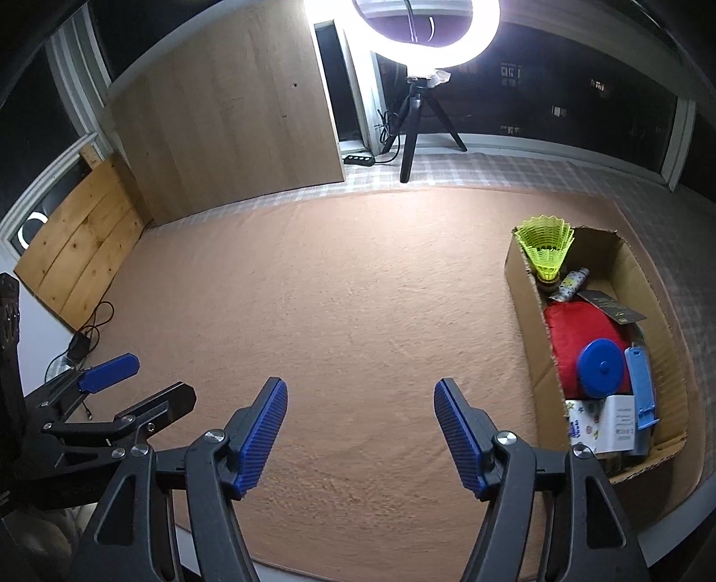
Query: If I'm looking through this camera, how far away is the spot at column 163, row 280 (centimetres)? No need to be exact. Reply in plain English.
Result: The camera is 44 cm from the spot at column 163, row 280.
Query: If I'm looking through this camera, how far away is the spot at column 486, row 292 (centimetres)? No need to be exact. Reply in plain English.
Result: The camera is 29 cm from the spot at column 486, row 292.
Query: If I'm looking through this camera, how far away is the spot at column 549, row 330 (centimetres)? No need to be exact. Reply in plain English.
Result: The camera is 21 cm from the spot at column 549, row 330.
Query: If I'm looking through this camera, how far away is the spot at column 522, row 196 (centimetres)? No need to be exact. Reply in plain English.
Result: The camera is 37 cm from the spot at column 522, row 196.
